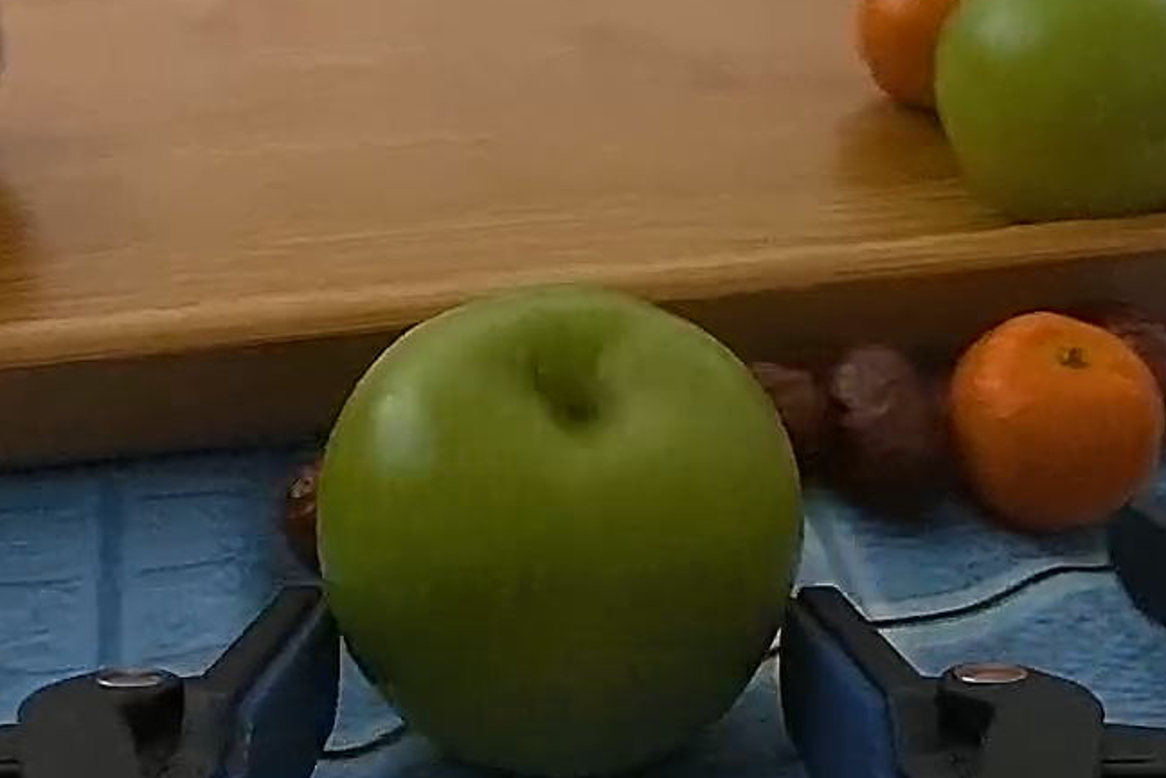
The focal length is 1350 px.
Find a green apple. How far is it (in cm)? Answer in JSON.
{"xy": [558, 505], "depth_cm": 12.9}
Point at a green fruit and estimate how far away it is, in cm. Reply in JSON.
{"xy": [1078, 81], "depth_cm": 24.1}
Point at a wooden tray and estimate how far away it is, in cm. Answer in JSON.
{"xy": [308, 98], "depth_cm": 30.0}
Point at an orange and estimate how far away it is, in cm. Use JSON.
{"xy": [1058, 407], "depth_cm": 19.9}
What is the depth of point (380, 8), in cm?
34.1
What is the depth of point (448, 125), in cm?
29.3
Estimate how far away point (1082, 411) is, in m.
0.20
